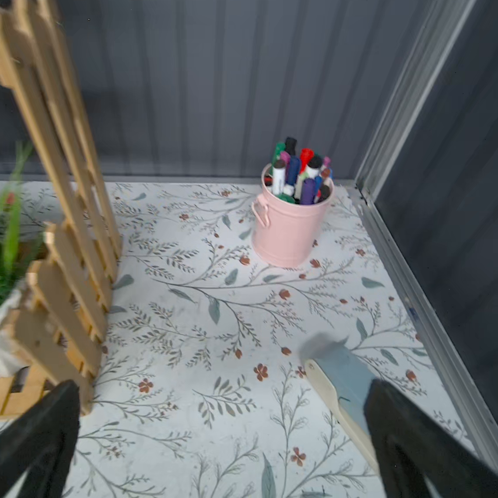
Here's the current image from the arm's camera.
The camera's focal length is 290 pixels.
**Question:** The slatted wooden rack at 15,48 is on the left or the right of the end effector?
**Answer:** Left for the slatted wooden rack at 15,48.

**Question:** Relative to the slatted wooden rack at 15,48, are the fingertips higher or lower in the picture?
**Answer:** In the picture, the fingertips appear lower than the slatted wooden rack at 15,48.

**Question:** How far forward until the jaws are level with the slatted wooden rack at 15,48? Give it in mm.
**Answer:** 153 mm from the fingertips.

